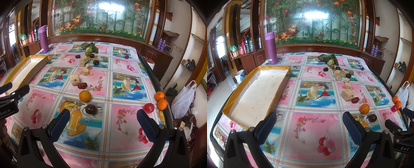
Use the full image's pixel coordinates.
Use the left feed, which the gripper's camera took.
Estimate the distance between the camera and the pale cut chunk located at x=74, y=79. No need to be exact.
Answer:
23 cm
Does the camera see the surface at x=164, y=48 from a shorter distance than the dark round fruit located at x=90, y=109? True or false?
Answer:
false
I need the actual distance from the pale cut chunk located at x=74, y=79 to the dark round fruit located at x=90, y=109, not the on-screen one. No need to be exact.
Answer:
10 cm
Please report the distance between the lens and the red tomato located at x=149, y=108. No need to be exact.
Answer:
18 cm
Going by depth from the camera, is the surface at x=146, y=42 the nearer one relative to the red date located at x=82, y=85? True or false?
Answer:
false
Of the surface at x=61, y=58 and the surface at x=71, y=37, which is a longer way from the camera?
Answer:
the surface at x=71, y=37
